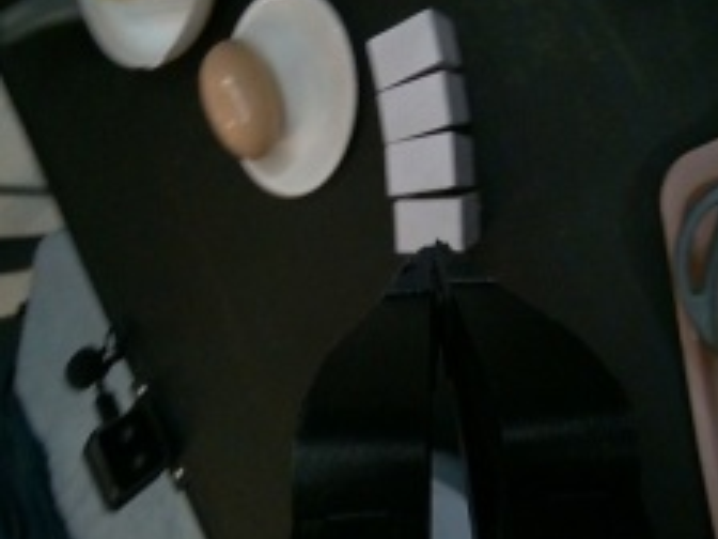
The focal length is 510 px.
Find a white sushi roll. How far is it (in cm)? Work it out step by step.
Position in the image: (421, 107)
Edges: (378, 115), (465, 95)
Apparent size = sqrt((465 - 378)^2 + (115 - 95)^2) = 89 px
Physical size: about 5.0 cm
Distance from the camera = focal length * physical size / apparent size = 510 * 5.0 / 89 = 28.7 cm
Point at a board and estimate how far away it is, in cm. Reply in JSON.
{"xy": [703, 386], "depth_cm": 25.0}
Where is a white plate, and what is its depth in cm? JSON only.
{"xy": [306, 33], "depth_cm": 33.2}
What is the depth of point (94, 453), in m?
0.365
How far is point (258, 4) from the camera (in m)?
0.344
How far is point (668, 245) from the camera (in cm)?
25.3
